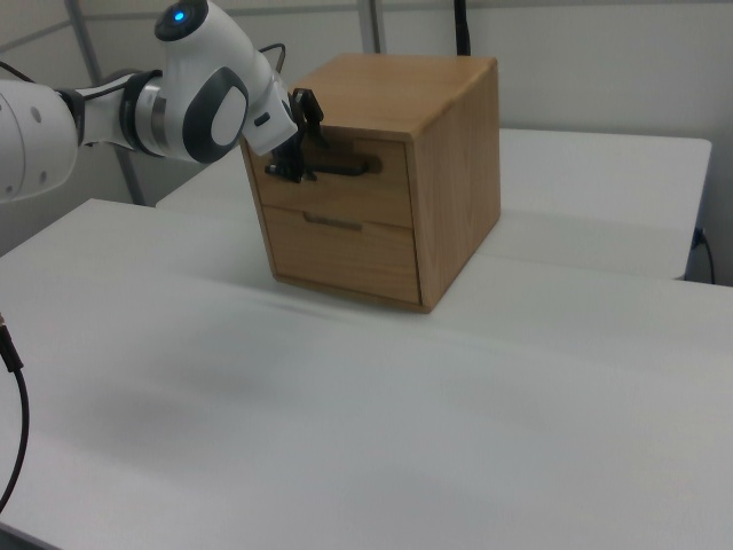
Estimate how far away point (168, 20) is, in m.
0.787
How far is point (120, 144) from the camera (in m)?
0.851
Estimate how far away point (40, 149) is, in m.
0.604
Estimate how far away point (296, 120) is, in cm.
95.9
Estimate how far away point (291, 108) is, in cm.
94.6
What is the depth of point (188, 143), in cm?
79.3
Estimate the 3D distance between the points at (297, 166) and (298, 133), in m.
0.053
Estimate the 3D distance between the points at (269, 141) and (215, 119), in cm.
10.3
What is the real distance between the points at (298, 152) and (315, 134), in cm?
6.6
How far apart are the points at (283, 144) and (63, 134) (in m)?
0.400
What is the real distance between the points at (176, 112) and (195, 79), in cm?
4.3
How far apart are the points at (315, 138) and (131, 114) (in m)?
0.329
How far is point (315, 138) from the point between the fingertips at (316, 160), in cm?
3.8
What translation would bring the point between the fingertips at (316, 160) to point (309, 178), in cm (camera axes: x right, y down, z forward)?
-0.9, 3.0, -2.1
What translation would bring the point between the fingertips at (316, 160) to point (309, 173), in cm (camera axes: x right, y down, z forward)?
-0.8, 2.4, -3.1
